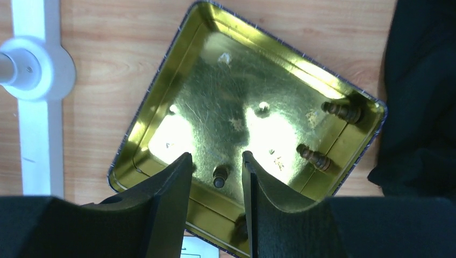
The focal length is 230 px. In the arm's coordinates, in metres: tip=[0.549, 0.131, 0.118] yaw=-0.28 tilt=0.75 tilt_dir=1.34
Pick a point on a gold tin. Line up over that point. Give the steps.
Gold tin: at (240, 90)
Going straight down, the gripper lands at: (224, 137)
Offset right in the picture ≈ 0.016 m
Offset up in the picture ≈ 0.047 m
Picture right, in the arm's axes = (cos(yaw), sin(yaw)) = (cos(-0.28), sin(-0.28)) = (0.961, -0.276)
Picture up, in the arm's axes = (-sin(yaw), cos(yaw)) = (0.276, 0.961)
Move = offset right × picture right + offset up × picture up = 0.016 × (0.961, -0.276) + 0.047 × (0.276, 0.961) = (0.028, 0.041) m
Goal = tip + move = (0.549, 0.131) + (0.028, 0.041) = (0.577, 0.172) m
Length of the move = √(0.028² + 0.041²) = 0.050 m
Already lined up (within 0.02 m)? 0.050 ≥ 0.02, so no
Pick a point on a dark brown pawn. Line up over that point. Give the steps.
Dark brown pawn: at (317, 158)
Going straight down, the gripper lands at: (224, 137)
Offset right in the picture ≈ 0.089 m
Offset up in the picture ≈ -0.017 m
Picture right, in the arm's axes = (cos(yaw), sin(yaw)) = (cos(-0.28), sin(-0.28)) = (0.961, -0.276)
Picture up, in the arm's axes = (-sin(yaw), cos(yaw)) = (0.276, 0.961)
Move = offset right × picture right + offset up × picture up = 0.089 × (0.961, -0.276) + (-0.017) × (0.276, 0.961) = (0.081, -0.041) m
Goal = tip + move = (0.549, 0.131) + (0.081, -0.041) = (0.630, 0.090) m
Length of the move = √(0.081² + (-0.041)²) = 0.091 m
Already lined up (within 0.02 m)? 0.091 ≥ 0.02, so no
